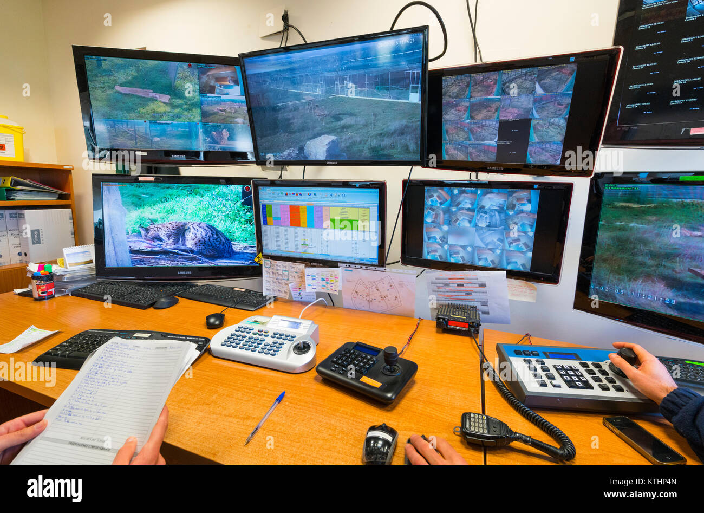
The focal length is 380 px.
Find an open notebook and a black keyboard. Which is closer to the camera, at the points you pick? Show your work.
Open notebook: pixel (109, 403), depth ≈ 65.2 cm
Black keyboard: pixel (99, 337), depth ≈ 90.1 cm
Depths: 65.2 < 90.1
Closer to the camera: open notebook
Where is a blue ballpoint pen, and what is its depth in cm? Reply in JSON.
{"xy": [265, 418], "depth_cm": 66.2}
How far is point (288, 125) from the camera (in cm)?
106.3
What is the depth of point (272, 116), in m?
1.071
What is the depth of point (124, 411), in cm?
63.6
